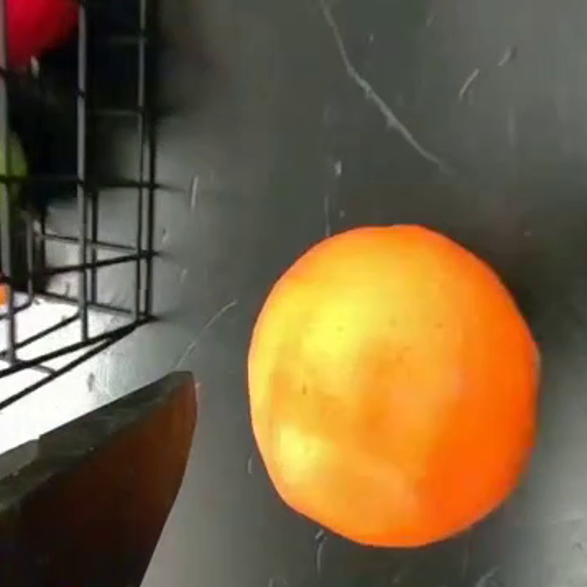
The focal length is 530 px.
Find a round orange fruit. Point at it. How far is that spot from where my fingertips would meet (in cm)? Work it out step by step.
Where the fingertips would meet: pixel (401, 394), depth: about 11.0 cm
Round orange fruit: pixel (380, 362), depth: about 10.0 cm
Forward = object depth - fingertip depth = 10.0 - 11.0 = -1.0 cm
Right of the fingertips: about -0.5 cm
Down from the fingertips: about -0.8 cm
Total distance = sqrt(forward^2 + right^2 + down^2) = sqrt((-1.0)^2 + (-0.5)^2 + (-0.8)^2) = 1.4 cm
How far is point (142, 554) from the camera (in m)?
0.085
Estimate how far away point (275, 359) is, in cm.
11.1
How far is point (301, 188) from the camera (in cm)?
17.3
